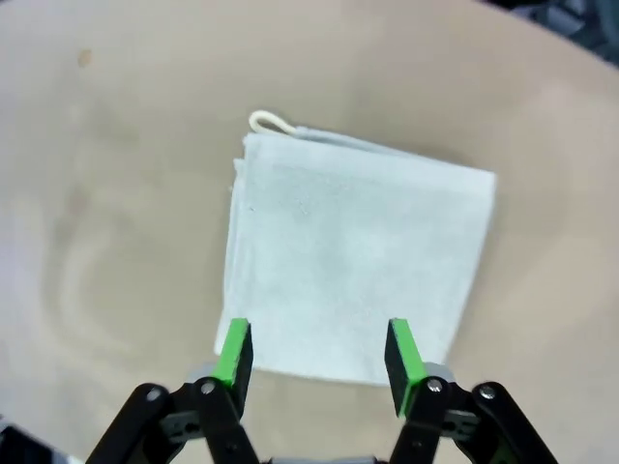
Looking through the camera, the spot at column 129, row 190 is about 266 millimeters away.
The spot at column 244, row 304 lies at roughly 279 millimeters from the camera.
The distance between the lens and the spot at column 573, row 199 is 251 millimeters.
